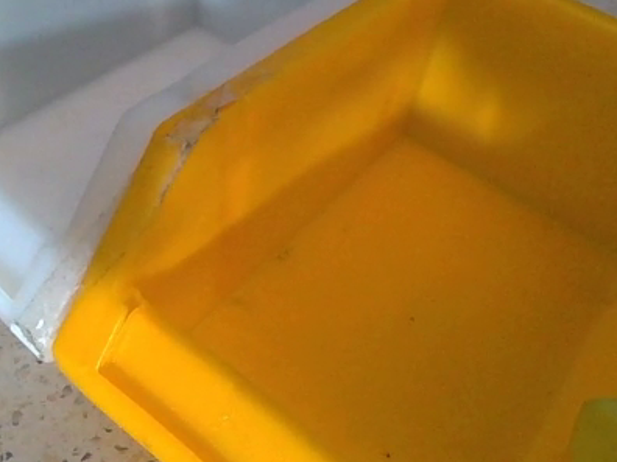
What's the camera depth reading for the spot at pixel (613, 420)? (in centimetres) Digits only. 8.7
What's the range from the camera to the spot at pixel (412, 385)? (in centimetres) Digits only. 18.8
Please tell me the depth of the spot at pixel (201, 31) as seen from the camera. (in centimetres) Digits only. 30.1
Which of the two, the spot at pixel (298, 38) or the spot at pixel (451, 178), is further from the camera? spot at pixel (451, 178)
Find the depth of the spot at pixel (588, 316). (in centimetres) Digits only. 21.1
